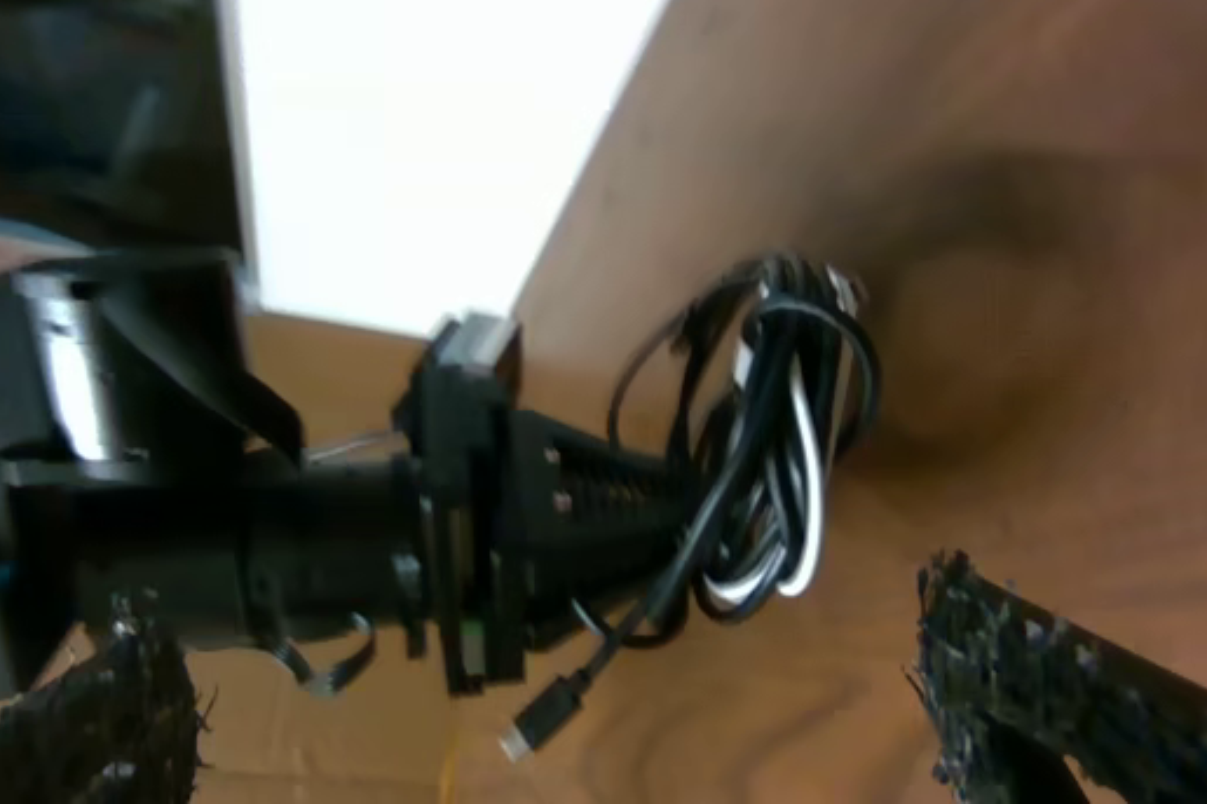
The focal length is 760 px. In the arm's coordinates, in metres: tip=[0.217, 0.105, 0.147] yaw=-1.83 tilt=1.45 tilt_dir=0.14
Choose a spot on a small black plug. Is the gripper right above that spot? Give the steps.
Small black plug: pixel (540, 718)
Going straight down, the gripper lands: right of the picture
Gap right in the picture ≈ -0.119 m
Gap up in the picture ≈ 0.033 m
Picture right, in the arm's axes = (cos(yaw), sin(yaw)) = (cos(-1.83), sin(-1.83)) = (-0.256, -0.967)
Picture up, in the arm's axes = (-sin(yaw), cos(yaw)) = (0.967, -0.256)
Move = gap right × picture right + gap up × picture up = -0.119 × (-0.256, -0.967) + 0.033 × (0.967, -0.256) = (0.062, 0.107) m
New position = tip + move = (0.217, 0.105) + (0.062, 0.107) = (0.279, 0.212) m
Length of the move = √(0.062² + 0.107²) = 0.124 m
Lined up (within 0.02 m)? 0.124 ≥ 0.02, so no
